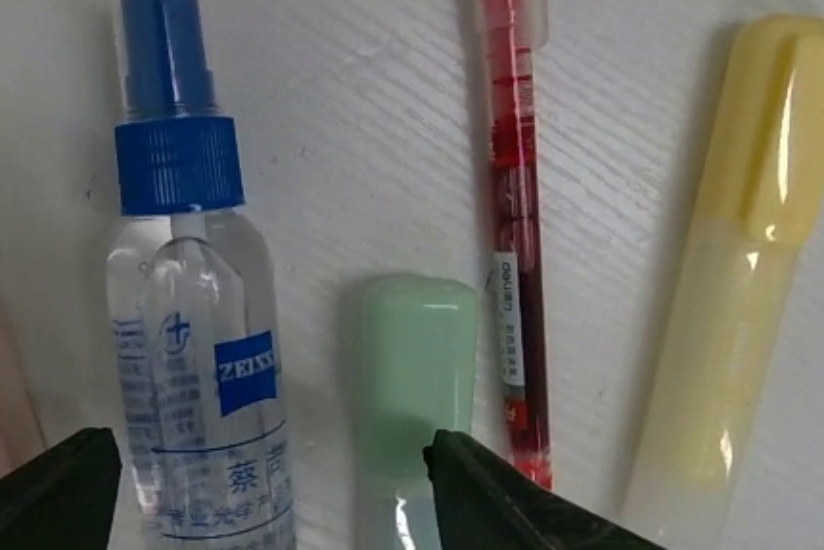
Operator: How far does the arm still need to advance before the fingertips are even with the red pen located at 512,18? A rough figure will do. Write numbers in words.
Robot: Seven centimetres
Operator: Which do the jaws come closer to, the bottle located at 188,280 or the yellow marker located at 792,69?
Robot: The bottle
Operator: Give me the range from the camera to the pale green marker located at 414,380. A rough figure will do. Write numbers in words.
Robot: Sixteen centimetres
